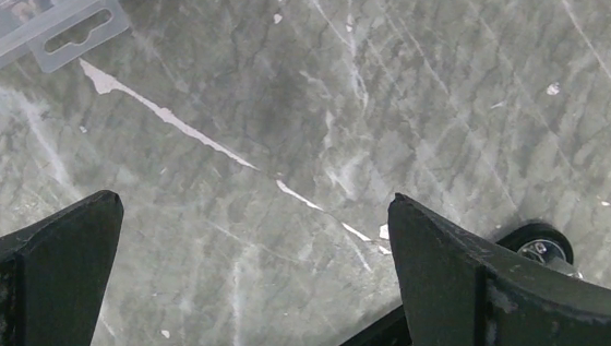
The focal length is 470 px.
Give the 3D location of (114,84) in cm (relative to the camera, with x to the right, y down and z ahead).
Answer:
(-9.5, -4.4, 22.4)

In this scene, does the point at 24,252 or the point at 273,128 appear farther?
the point at 273,128

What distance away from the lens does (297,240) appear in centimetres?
24.9

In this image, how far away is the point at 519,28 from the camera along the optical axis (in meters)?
0.24

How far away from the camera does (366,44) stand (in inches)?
9.19

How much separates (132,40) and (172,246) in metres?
0.11

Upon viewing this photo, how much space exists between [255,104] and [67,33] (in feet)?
0.30

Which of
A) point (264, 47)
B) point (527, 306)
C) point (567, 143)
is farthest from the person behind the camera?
point (567, 143)

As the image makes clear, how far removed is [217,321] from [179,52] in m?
0.14

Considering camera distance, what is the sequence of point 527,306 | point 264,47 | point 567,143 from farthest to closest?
point 567,143 → point 264,47 → point 527,306

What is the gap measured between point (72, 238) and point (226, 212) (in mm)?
132

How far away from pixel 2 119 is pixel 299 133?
0.15m

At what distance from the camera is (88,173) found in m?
0.23

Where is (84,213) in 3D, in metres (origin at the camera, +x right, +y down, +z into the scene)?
(-0.057, 0.010, 0.118)

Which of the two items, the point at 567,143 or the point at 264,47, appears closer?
the point at 264,47

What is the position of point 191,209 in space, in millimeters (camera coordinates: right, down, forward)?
(-59, 18, 240)

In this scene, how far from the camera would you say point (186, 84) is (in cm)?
22.8

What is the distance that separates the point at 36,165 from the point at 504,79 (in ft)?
0.79

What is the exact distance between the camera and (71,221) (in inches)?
4.37

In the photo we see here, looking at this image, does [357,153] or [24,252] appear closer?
[24,252]

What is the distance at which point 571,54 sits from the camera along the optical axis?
24.5cm

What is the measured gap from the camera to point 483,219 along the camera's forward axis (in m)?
0.26

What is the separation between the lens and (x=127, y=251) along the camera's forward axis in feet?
0.79
